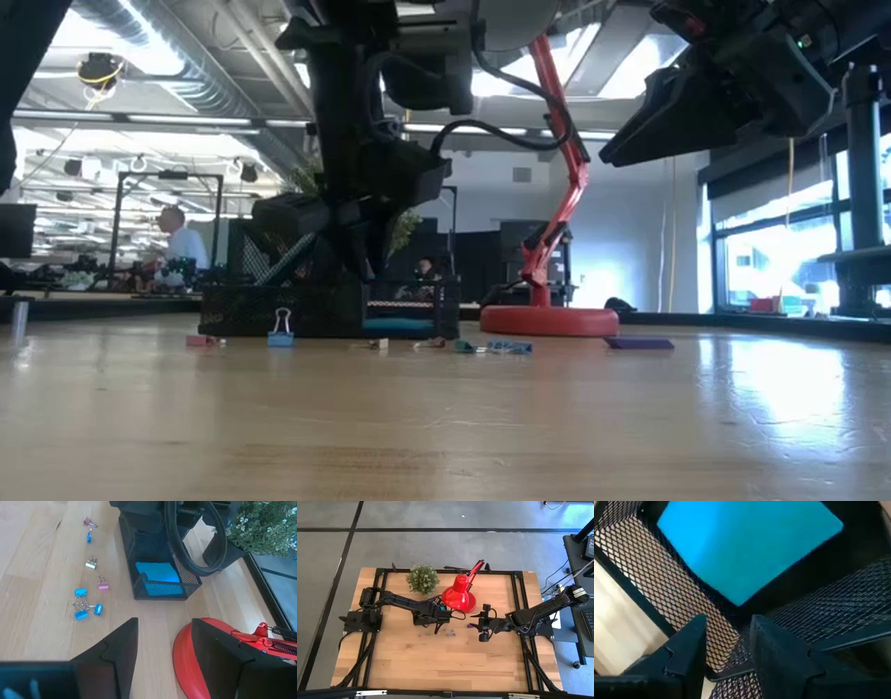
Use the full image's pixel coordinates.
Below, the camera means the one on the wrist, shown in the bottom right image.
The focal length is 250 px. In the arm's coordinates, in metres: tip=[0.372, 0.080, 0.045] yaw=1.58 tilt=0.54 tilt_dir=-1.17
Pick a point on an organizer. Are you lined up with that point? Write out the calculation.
Organizer: pixel (643, 561)
Going straight down, the gripper lands at: (759, 585)
Error right in the image ≈ -0.060 m
Error up in the image ≈ 0.012 m
Image right, in the arm's axes = (cos(yaw), sin(yaw)) = (cos(1.58), sin(1.58)) = (-0.009, 1.000)
Image up, in the arm's axes = (-sin(yaw), cos(yaw)) = (-1.000, -0.009)
Move = error right × image right + error up × image up = -0.060 × (-0.009, 1.000) + 0.012 × (-1.000, -0.009) = (-0.011, -0.060) m
Goal = tip + move = (0.372, 0.080) + (-0.011, -0.060) = (0.361, 0.020) m
Length of the move = √((-0.011)² + (-0.060)²) = 0.061 m
Lined up (within 0.02 m)? 0.061 ≥ 0.02, so no
